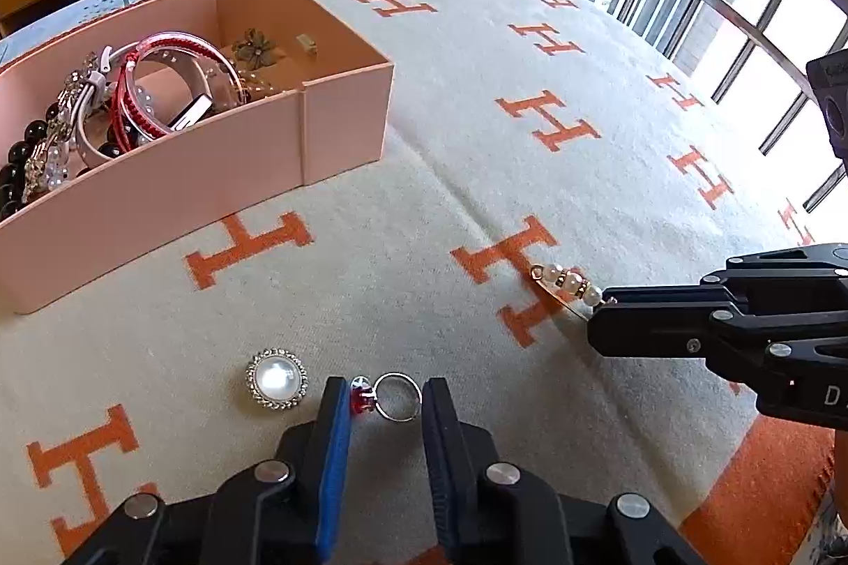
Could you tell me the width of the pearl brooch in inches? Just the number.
0.7

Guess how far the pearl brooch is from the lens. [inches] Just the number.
5.0

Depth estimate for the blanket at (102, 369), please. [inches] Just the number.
4.9

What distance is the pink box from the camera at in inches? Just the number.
5.3

